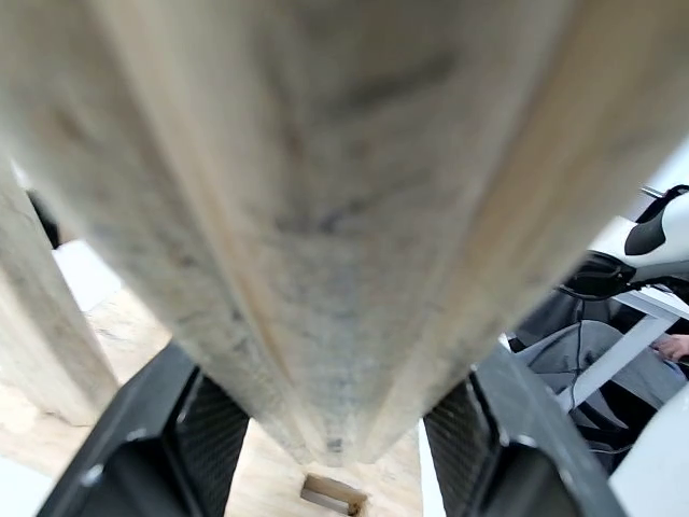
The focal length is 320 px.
### I'd like to know which is nearer the camera: pixel column 305, row 490 or pixel column 115, row 331.
[1] pixel column 305, row 490 [2] pixel column 115, row 331
1

### Find the distance between pixel column 487, row 366 and the camera.
[1] 6.3 cm [2] 12.8 cm [3] 3.1 cm [4] 26.3 cm
1

### Pixel column 317, row 18: more than 1 cm from the lens or not?
[1] No [2] Yes
2

### Say how far pixel column 305, row 490 is from pixel column 643, row 135.
[1] 83.2 cm [2] 23.3 cm [3] 44.0 cm
2

### Estimate the distance from the camera to pixel column 643, row 135.
[1] 6.5 cm [2] 3.2 cm
2

### Estimate the distance from the camera to pixel column 387, row 305.
[1] 2.1 cm [2] 4.6 cm [3] 9.9 cm
2

### What is the distance between the camera and pixel column 264, row 186?
[1] 6.0 cm [2] 3.4 cm
2

